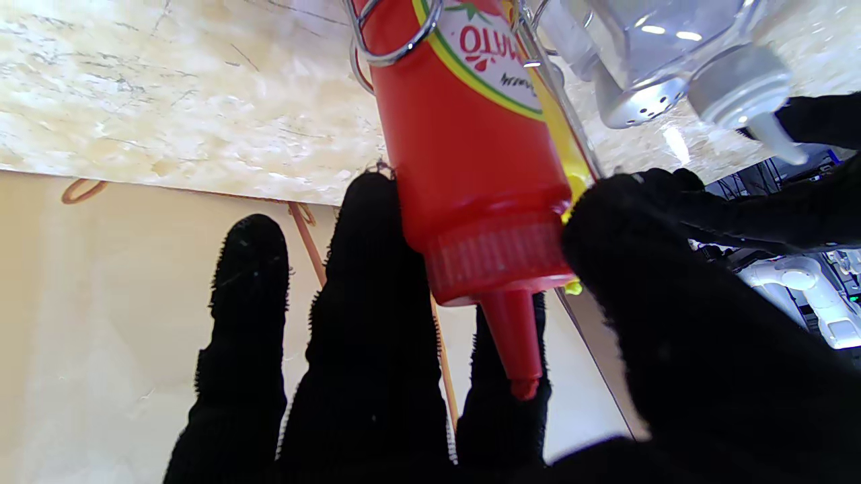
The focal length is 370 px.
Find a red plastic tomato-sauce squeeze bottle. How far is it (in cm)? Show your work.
Position in the image: (471, 154)
Opposite edges: (401, 208), (563, 169)
Size in pixels = sqrt((563 - 401)^2 + (208 - 169)^2) = 167 px
Actual size: about 4.1 cm
Distance from the camera = focal length * actual size / size in pixels = 370 * 4.1 / 167 = 9.1 cm
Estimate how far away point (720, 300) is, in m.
0.053
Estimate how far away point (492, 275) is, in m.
0.082
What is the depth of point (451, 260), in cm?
8.7
